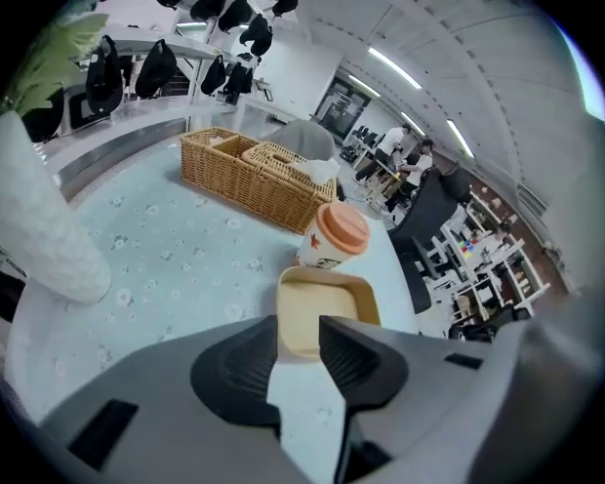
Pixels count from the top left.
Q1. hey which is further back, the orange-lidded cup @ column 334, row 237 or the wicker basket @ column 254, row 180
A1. the wicker basket

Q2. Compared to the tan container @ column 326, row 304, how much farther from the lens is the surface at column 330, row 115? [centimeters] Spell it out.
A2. four hundred ten centimetres

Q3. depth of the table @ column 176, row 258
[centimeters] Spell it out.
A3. seventeen centimetres

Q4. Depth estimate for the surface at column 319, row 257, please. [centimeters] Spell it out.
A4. twenty centimetres

